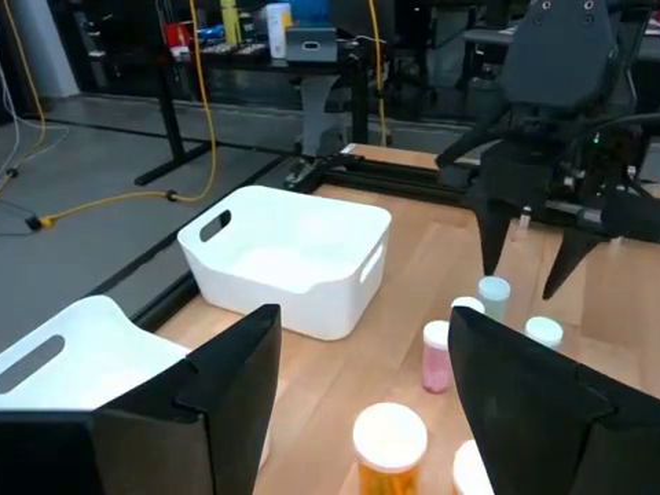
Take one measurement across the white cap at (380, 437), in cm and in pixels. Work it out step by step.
True size ≈ 4.5 cm
Edges: (354, 437), (426, 437)
Size in the image = 426 - 354 = 72 px
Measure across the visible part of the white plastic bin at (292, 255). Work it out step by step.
True size ≈ 21.5 cm
Edges: (180, 243), (382, 279)
Size in the image = √((382 - 180)² + (279 - 243)²) = 205 px
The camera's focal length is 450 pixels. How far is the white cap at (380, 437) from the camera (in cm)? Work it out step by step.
Depth = focal length × true size / size in the image = 450 × 4.5 / 72 = 28.1 cm
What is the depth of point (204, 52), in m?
2.232
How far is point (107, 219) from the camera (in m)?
2.538
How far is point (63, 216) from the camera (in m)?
2.596
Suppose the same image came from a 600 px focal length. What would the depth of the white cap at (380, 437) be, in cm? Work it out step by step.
Depth = focal length × true size / size in the image = 600 × 4.5 / 72 = 37.5 cm
